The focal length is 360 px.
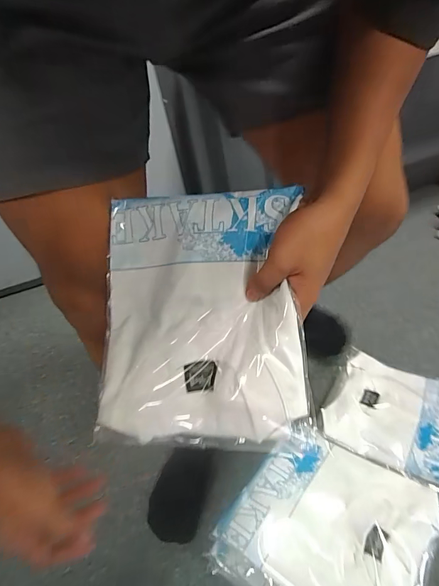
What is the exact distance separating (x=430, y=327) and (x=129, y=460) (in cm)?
85.9

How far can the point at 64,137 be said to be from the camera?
407 millimetres

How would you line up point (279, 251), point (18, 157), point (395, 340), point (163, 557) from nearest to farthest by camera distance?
1. point (279, 251)
2. point (18, 157)
3. point (163, 557)
4. point (395, 340)

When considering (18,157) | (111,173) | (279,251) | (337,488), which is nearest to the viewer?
(279,251)

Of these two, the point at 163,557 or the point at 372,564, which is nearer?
the point at 372,564

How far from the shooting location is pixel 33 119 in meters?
0.39

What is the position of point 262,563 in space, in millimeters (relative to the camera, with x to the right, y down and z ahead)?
(56, 355, 440)

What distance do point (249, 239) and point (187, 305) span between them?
0.315 ft

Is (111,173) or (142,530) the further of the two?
(142,530)

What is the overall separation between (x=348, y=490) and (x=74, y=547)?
0.38 m

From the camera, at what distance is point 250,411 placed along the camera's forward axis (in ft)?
1.09

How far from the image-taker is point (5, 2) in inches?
13.87

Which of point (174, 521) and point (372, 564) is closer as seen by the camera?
point (372, 564)

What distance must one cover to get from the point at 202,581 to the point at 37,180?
655 millimetres

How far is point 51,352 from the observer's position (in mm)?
1171

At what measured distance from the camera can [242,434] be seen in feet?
1.12

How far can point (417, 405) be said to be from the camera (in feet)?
2.10

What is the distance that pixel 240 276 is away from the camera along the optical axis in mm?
380

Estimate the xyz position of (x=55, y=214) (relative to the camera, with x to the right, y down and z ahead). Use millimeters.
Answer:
(-172, -81, 412)

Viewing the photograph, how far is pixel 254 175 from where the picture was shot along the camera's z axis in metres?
1.23

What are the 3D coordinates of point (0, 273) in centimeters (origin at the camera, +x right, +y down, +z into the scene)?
(-50.3, -3.7, 90.2)

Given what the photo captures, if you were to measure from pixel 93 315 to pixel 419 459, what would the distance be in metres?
0.57

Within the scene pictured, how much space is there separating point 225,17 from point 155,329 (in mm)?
335
